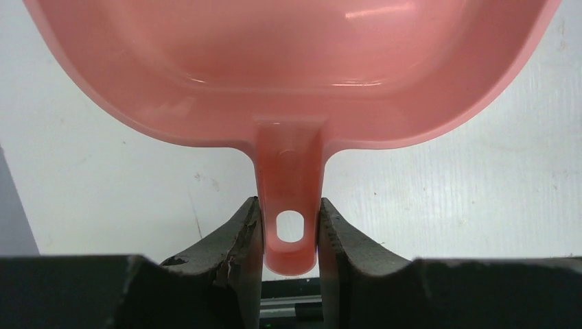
[request] Which is the more distant of the surface at (x=32, y=274) and the surface at (x=140, y=105)?
a: the surface at (x=140, y=105) b: the surface at (x=32, y=274)
[reply] a
[request] Tell me how far into the scene the pink dustpan seen at (x=295, y=75) sits, measured from the camera.
a: 4 centimeters b: 6 centimeters c: 11 centimeters d: 2 centimeters
[reply] c
[request] the camera and the surface at (x=281, y=39) more than 6 centimeters apart?
a: No b: Yes
[reply] b
[request] What's the camera's distance to the surface at (x=136, y=235)?
a: 20 centimeters b: 33 centimeters c: 13 centimeters
[reply] b
[request] Find the distance between the surface at (x=221, y=83) and the camera.
a: 11 centimeters b: 8 centimeters
[reply] a
[request] What's the distance to the surface at (x=86, y=222) from the camera position?
a: 69 centimeters b: 17 centimeters c: 34 centimeters d: 8 centimeters
[reply] c
[request] What depth would a depth sensor at the camera report for the surface at (x=335, y=23)?
a: 11 centimeters b: 21 centimeters c: 15 centimeters
[reply] a
[request] Estimate, in the real 3D scene, the distance from the surface at (x=140, y=105) to the pink dustpan seen at (x=295, y=75).
a: 3 centimeters b: 6 centimeters
[reply] b
